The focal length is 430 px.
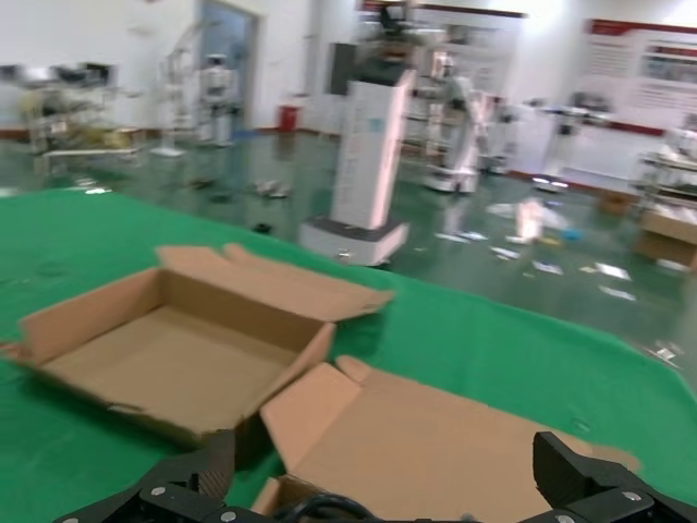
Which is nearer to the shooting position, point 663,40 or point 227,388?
point 227,388

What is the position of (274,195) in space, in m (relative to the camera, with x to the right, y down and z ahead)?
(-0.731, -0.660, 4.117)

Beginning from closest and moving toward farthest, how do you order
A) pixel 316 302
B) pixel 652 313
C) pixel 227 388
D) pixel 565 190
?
1. pixel 227 388
2. pixel 316 302
3. pixel 652 313
4. pixel 565 190

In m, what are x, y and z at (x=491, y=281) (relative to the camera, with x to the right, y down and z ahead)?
(0.977, 0.122, 2.961)

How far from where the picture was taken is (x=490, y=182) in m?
6.329

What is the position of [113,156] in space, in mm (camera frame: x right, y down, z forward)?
(-2580, -1173, 4606)

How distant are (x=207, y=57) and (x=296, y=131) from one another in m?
1.692

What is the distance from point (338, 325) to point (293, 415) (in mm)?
248

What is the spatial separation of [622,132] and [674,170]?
35.39 inches

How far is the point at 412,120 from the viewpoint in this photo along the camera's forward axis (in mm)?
5719

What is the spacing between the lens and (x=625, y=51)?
5156mm

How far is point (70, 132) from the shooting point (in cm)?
406.0

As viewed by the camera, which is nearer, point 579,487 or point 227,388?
point 579,487

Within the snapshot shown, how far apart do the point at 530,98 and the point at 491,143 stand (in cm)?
73.6

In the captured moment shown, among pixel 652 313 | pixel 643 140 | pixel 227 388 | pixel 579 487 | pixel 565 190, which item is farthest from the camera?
pixel 565 190

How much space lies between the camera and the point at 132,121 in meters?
4.804

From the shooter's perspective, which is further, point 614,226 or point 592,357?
point 614,226

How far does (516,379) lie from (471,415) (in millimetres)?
126

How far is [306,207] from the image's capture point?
3.925m

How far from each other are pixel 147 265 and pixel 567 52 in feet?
20.332

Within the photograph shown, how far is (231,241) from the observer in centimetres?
80.7

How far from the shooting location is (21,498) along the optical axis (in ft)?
0.971

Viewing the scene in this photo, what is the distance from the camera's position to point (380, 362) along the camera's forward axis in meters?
0.521
